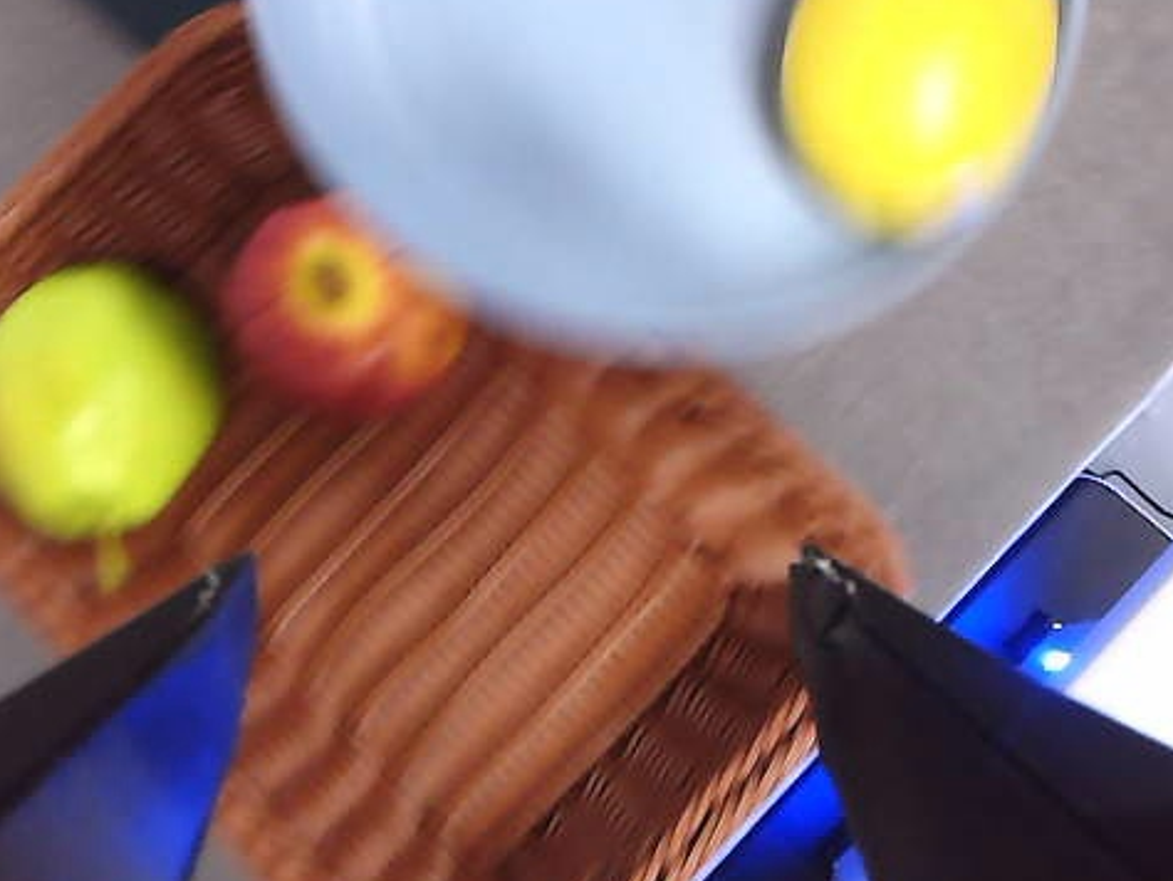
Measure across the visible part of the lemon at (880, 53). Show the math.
Physical size ~ 6.2 cm
Endpoints: (787, 30), (1048, 96)
Size in the image = sqrt((1048 - 787)**2 + (96 - 30)**2) = 269 px
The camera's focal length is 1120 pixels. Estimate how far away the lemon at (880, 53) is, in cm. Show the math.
Depth = focal length * physical size / size in the image = 1120 * 6.2 / 269 = 25.8 cm
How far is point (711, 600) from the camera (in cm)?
37.3
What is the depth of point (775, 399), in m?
0.388
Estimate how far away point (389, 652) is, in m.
0.378
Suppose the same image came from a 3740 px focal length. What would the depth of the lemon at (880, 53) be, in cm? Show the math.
Depth = focal length * physical size / size in the image = 3740 * 6.2 / 269 = 86.2 cm
